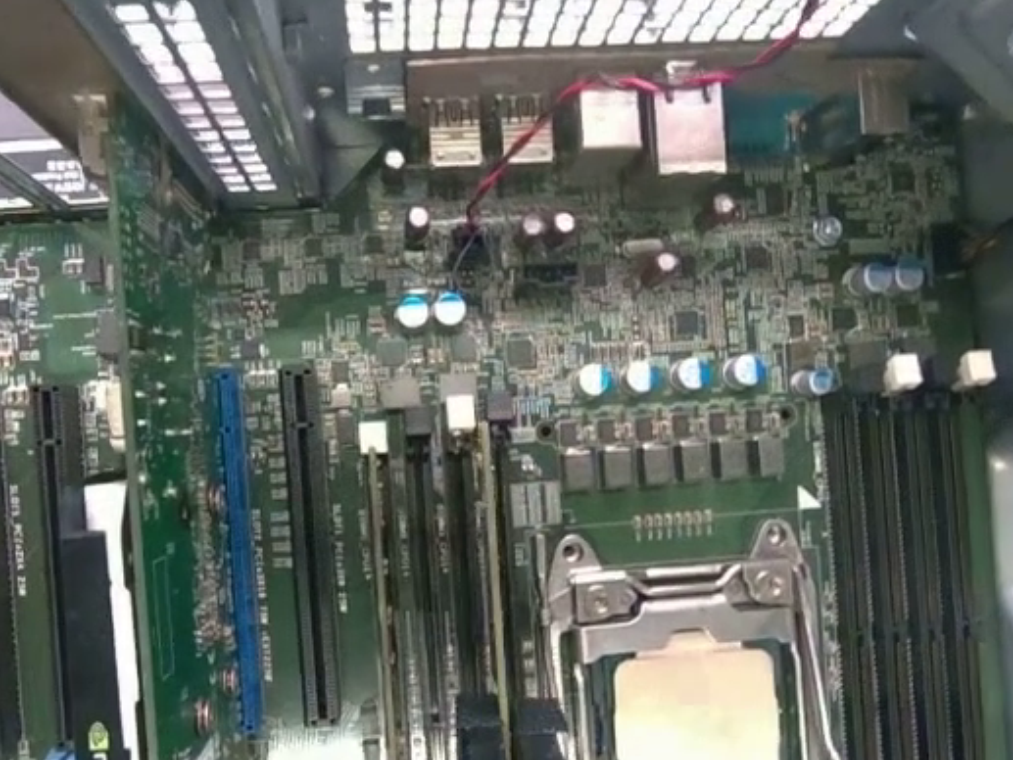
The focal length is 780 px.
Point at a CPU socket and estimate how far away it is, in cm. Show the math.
Position in the image: (694, 700)
Edge pixels: (555, 689), (821, 670)
Size in the image = √((821 − 555)² + (689 − 670)²) = 267 px
Physical size ≈ 7.1 cm
Distance = focal length × physical size ÷ size in the image = 780 × 7.1 ÷ 267 = 20.7 cm
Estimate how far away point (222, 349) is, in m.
0.201
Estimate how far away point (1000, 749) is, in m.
0.211
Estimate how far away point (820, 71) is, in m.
0.187
